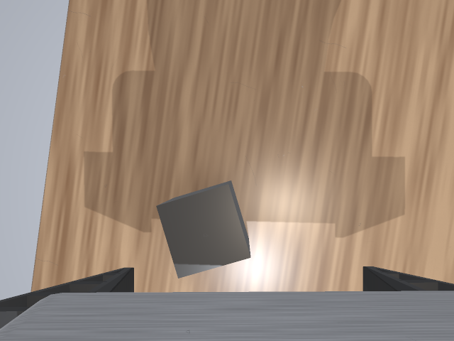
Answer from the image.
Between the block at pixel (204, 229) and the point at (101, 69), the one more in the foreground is the block at pixel (204, 229).
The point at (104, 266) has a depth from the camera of 191 mm.
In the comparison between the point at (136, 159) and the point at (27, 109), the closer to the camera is the point at (136, 159).
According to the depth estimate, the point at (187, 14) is 186 mm from the camera.
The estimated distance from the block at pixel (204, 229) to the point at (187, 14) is 139 mm.
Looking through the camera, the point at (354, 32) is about 181 mm away.
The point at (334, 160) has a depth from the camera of 182 mm.
